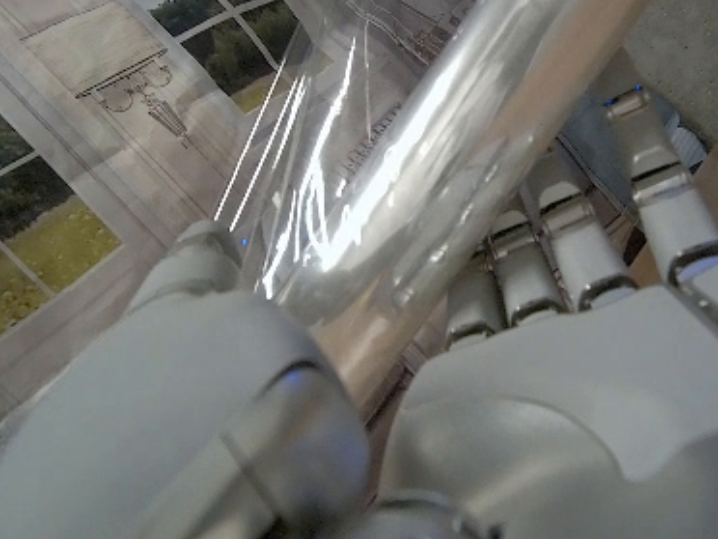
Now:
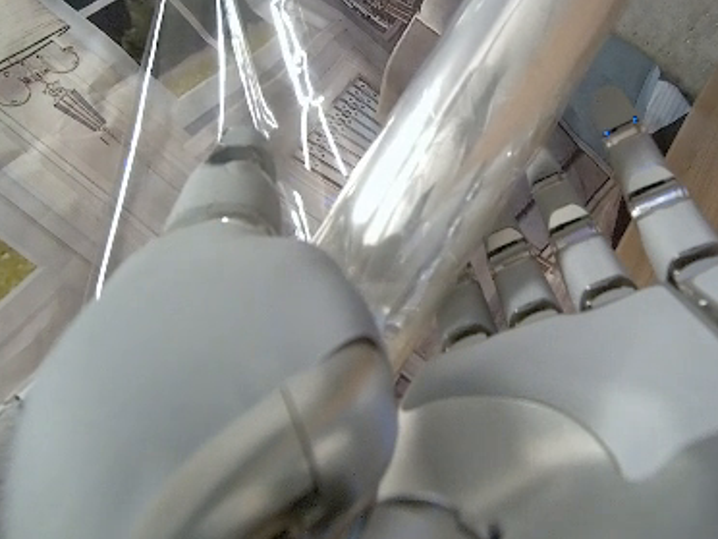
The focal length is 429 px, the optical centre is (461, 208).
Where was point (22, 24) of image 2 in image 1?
[132, 46]
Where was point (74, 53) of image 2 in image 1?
[168, 71]
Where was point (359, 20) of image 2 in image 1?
[403, 55]
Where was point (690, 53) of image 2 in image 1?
[710, 103]
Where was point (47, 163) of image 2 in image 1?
[138, 159]
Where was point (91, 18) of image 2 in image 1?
[184, 43]
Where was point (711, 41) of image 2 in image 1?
out of view
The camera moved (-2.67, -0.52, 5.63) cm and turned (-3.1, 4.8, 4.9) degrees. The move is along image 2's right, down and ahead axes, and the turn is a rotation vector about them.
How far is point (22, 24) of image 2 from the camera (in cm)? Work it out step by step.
Match in image 1: (132, 46)
Lens distortion: small, but non-square pixels can throw off triangulation
Depth by eye ≈ 43.9 cm
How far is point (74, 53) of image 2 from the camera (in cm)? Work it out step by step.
Match in image 1: (168, 71)
Lens distortion: small, but non-square pixels can throw off triangulation
Depth by eye ≈ 44.9 cm
